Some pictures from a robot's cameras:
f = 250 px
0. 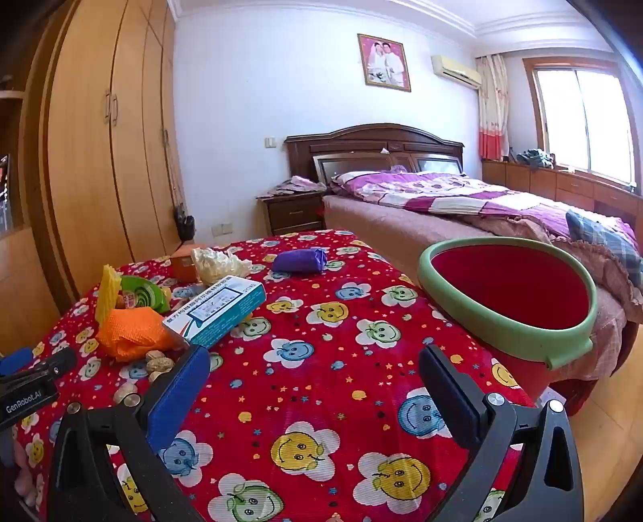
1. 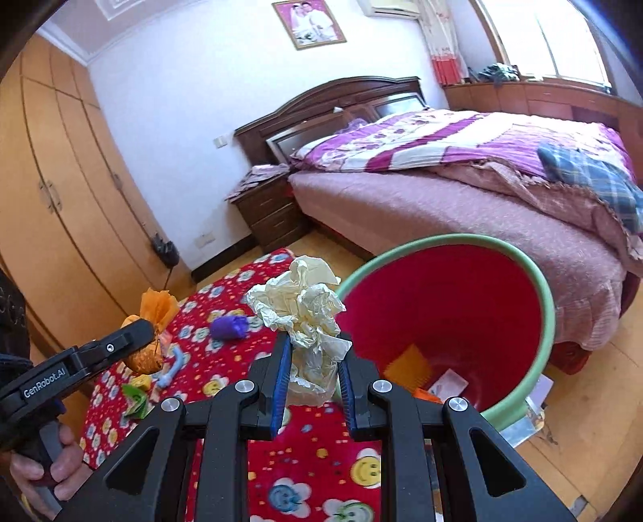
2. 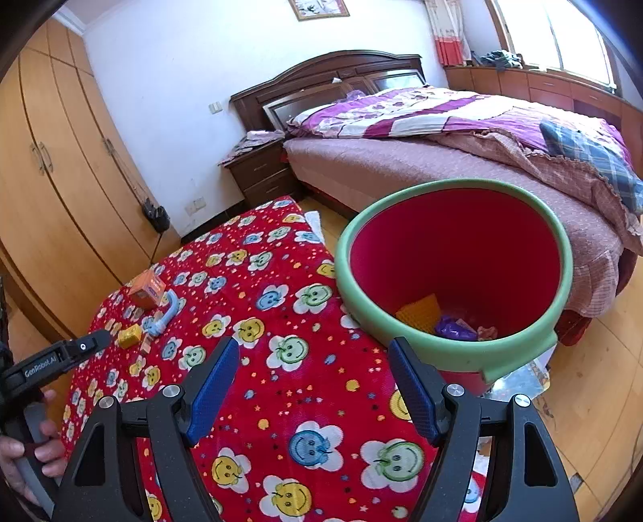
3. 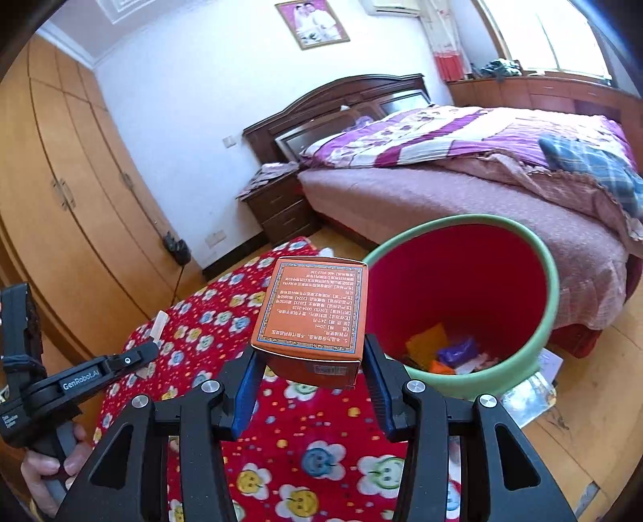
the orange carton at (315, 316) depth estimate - 0.3ft
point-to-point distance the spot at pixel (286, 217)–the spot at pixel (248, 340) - 5.1ft
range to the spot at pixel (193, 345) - 1.3ft
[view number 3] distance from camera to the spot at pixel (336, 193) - 4.1ft
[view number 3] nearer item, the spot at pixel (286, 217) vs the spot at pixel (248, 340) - The spot at pixel (248, 340)
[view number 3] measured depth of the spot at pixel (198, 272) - 6.3ft
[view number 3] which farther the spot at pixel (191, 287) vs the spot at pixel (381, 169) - The spot at pixel (191, 287)
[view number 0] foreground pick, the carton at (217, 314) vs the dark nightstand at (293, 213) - The carton
